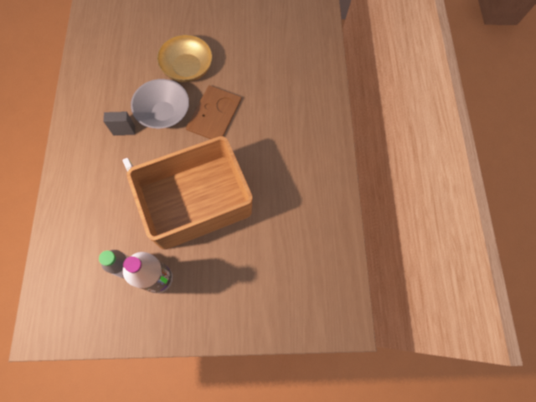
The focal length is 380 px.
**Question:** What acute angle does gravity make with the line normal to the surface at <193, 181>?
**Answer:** About 0 degrees

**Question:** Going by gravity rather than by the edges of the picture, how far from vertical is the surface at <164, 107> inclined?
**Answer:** About 90 degrees

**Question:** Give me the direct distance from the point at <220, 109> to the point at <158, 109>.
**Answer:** About 16.9 centimeters

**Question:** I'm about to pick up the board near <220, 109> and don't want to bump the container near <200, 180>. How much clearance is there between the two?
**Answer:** About 3.9 centimeters

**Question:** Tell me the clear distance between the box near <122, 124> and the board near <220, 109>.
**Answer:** About 13.5 centimeters

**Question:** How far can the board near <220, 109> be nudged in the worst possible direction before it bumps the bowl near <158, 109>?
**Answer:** About 2.8 centimeters

